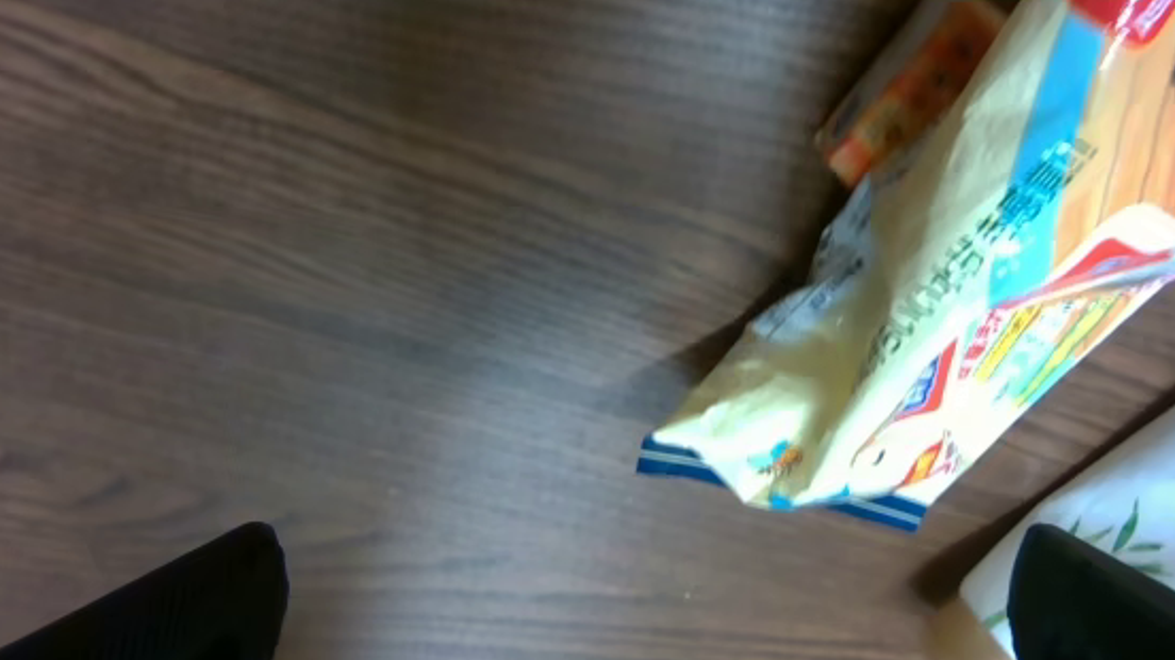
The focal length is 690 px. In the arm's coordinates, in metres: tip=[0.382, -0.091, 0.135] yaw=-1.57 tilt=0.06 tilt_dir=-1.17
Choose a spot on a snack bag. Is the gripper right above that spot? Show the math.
Snack bag: at (1116, 154)
Going straight down, the gripper lands at: (611, 238)
Offset right in the picture: about 0.092 m
Offset up in the picture: about 0.046 m
Picture right, in the arm's axes = (cos(yaw), sin(yaw)) = (cos(-1.57), sin(-1.57)) = (0.001, -1.000)
Picture up, in the arm's axes = (-sin(yaw), cos(yaw)) = (1.000, 0.001)
Move = offset right * picture right + offset up * picture up = 0.092 * (0.001, -1.000) + 0.046 * (1.000, 0.001) = (0.046, -0.092) m
New position = tip + move = (0.382, -0.091) + (0.046, -0.092) = (0.428, -0.183) m
Length of the move = sqrt(0.046^2 + (-0.092)^2) = 0.103 m
Lined up (within 0.02 m)? 0.103 >= 0.02, so no
